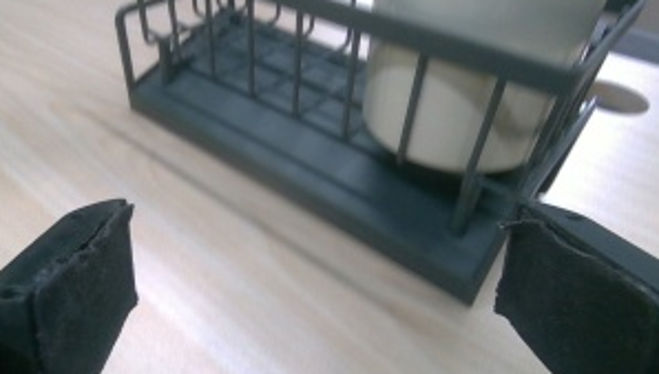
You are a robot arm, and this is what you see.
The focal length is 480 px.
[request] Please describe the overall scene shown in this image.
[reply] A dark grey wire rack with a solid base stands on a light wood-grain surface, and a pale, rounded container rests inside it. Two dark gripper fingers with worn edges are visible at the lower left and lower right. The image is somewhat blurry.
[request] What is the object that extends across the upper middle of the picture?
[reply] A dark wire dish rack
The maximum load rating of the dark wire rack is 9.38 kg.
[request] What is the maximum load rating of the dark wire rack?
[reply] The maximum load rating of the dark wire rack is 9.38 kg.
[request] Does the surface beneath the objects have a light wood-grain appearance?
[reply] Yes, the surface has a light wood-grain appearance.
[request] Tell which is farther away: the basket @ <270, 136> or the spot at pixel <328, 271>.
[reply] basket @ <270, 136>
